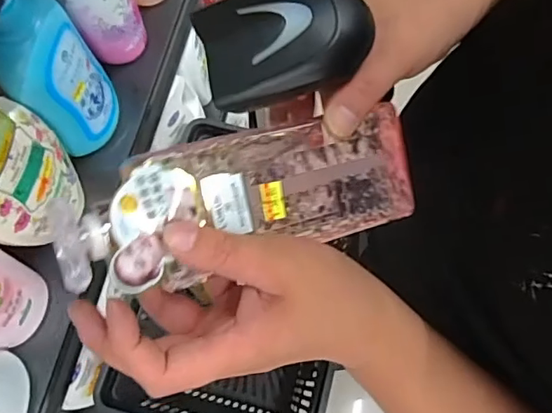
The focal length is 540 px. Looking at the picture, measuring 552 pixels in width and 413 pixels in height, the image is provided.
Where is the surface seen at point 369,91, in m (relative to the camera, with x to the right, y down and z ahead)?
(0.053, -0.066, 0.308)

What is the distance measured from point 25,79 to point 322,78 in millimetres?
336

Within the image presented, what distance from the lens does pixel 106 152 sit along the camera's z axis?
25.21 inches

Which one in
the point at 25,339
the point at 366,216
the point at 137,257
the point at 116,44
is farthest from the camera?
the point at 116,44

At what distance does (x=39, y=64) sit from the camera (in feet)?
1.632

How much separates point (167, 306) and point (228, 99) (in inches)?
5.04

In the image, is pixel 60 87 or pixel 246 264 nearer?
pixel 246 264

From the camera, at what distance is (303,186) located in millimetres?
343

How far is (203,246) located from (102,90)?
1.302 ft

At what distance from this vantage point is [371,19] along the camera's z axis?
311 mm

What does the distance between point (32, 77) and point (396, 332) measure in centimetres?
40.2

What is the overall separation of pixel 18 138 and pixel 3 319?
0.580 ft

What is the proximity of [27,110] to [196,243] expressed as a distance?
1.067 feet

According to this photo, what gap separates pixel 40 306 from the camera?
56.9cm

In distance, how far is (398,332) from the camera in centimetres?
29.8

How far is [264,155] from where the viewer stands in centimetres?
34.6

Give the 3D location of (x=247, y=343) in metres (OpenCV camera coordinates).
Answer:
(-0.014, 0.068, 0.270)

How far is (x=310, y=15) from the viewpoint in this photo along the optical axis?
11.53 inches

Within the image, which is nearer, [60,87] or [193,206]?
[193,206]

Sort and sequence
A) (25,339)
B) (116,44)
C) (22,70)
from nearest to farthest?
(22,70) < (25,339) < (116,44)

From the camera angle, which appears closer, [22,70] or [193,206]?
[193,206]

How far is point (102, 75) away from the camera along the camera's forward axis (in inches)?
23.88

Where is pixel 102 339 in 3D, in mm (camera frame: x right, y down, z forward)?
(-92, 70, 288)
